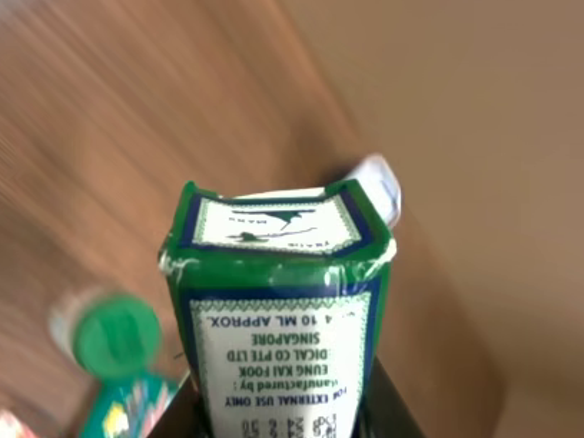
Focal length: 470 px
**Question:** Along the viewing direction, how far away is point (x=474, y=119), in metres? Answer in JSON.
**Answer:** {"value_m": 0.550}

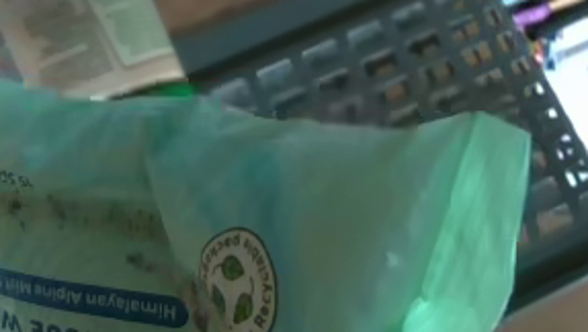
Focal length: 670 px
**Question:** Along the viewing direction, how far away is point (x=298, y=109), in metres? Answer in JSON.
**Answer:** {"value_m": 0.483}

